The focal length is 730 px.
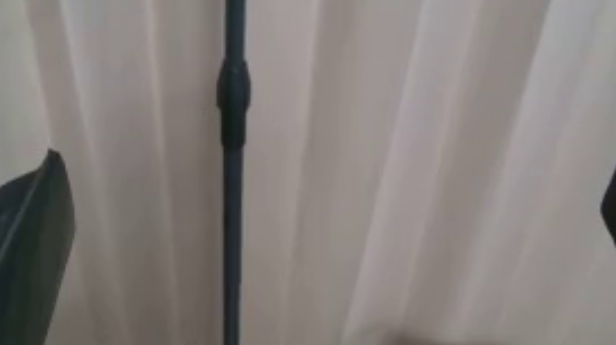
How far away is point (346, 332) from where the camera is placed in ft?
4.198

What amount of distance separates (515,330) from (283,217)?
18.66 inches

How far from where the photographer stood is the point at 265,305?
1.314m

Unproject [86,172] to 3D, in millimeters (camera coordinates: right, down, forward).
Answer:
(-318, 1, 1053)

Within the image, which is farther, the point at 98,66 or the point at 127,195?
the point at 127,195

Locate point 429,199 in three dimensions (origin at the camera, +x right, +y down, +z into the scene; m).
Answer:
(0.186, 0.043, 1.128)

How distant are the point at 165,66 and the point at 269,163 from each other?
213 millimetres

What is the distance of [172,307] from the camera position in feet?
4.334

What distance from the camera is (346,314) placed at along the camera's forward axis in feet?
4.104

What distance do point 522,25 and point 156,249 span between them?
2.178 ft

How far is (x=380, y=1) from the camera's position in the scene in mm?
907

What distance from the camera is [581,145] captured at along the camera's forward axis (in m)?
1.026

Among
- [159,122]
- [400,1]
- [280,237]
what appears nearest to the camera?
[400,1]

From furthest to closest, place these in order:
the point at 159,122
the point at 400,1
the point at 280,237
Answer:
the point at 280,237 → the point at 159,122 → the point at 400,1

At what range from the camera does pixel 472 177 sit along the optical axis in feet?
3.518

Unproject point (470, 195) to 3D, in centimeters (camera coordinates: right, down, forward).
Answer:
(23.9, 3.5, 109.2)

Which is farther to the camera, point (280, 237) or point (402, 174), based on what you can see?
point (280, 237)

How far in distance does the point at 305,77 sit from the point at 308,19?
0.312ft

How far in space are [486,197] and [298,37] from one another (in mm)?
361

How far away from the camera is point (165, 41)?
96.4cm

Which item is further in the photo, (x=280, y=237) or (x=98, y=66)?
(x=280, y=237)

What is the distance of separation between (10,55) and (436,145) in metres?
0.590

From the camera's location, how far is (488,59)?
0.959 meters
